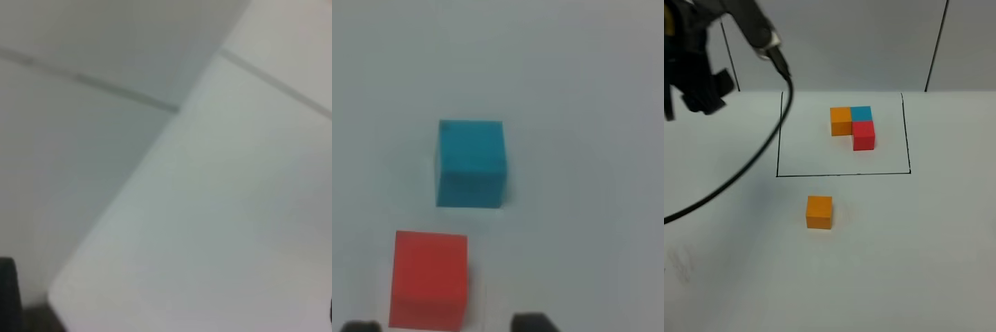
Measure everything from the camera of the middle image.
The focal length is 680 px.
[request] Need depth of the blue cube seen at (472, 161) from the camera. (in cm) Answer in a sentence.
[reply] Measured from the camera, the blue cube seen at (472, 161) is 41.0 cm away.
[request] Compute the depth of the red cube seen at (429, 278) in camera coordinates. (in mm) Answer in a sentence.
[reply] The red cube seen at (429, 278) lies at roughly 362 mm from the camera.
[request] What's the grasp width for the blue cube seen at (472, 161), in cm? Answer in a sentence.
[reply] From the image, the width of the blue cube seen at (472, 161) is estimated at 4.3 cm.
